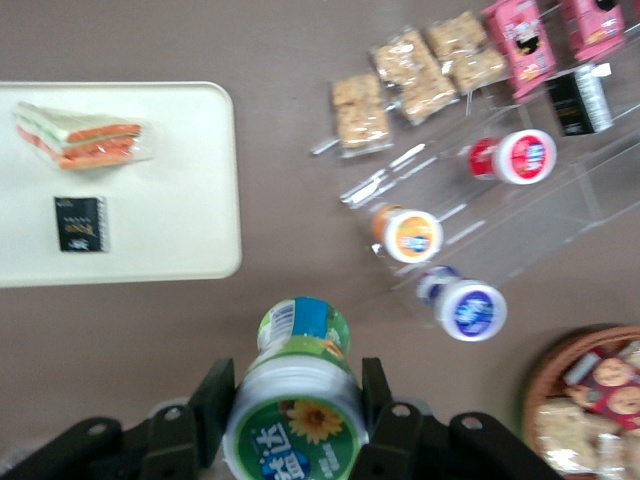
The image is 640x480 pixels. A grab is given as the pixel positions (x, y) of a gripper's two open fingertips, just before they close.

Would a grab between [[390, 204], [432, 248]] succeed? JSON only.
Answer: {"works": false, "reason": "blocked"}

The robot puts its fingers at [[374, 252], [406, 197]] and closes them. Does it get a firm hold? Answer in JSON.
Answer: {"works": true}

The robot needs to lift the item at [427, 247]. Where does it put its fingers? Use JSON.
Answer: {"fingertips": [[367, 239], [441, 226]]}

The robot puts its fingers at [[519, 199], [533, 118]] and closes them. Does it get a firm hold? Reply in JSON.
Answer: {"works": true}

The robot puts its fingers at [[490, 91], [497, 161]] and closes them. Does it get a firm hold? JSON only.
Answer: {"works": false, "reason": "finger_hits_object"}

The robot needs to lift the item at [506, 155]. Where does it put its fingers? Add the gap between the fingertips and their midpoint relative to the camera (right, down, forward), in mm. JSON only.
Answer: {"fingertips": [[512, 123], [512, 192]], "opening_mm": 75, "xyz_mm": [205, -90, 418]}

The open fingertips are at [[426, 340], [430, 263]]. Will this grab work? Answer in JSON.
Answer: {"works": false, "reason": "slips"}

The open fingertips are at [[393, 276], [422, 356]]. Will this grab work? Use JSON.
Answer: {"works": false, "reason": "misses"}

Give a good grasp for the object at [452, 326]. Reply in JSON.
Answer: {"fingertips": [[434, 332], [484, 271]]}

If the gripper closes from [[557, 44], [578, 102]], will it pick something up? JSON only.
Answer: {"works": false, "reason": "finger_hits_object"}

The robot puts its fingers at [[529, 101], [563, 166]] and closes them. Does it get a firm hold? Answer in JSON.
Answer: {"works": false, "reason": "misses"}

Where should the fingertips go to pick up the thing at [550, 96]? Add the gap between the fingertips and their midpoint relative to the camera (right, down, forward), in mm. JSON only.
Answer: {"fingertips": [[548, 74], [580, 142]], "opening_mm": 89, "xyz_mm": [278, -152, 441]}

